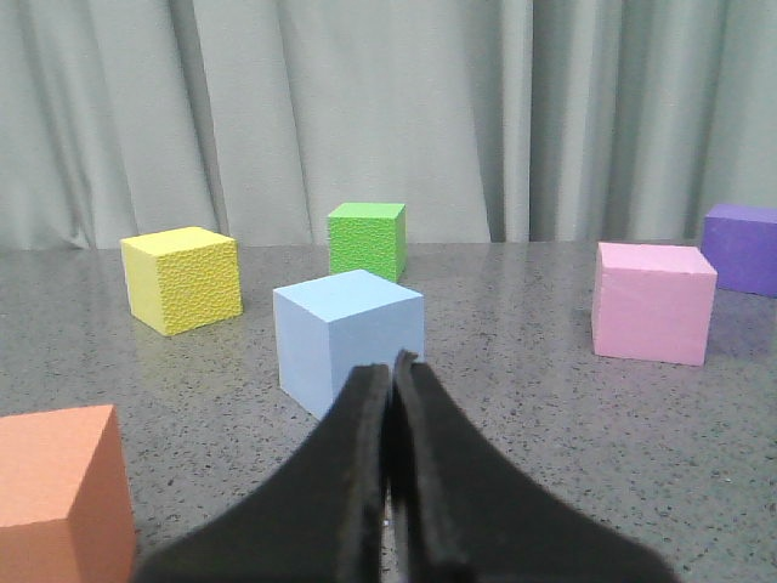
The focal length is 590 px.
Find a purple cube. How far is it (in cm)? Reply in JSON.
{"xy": [741, 233], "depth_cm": 47.8}
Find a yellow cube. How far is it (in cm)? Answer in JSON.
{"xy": [182, 273], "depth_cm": 41.6}
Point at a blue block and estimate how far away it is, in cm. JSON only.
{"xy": [344, 321], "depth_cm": 28.9}
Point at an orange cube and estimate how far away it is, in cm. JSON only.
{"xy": [66, 507], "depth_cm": 16.0}
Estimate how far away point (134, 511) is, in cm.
24.7
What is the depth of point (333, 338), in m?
0.287
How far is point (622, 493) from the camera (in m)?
0.253
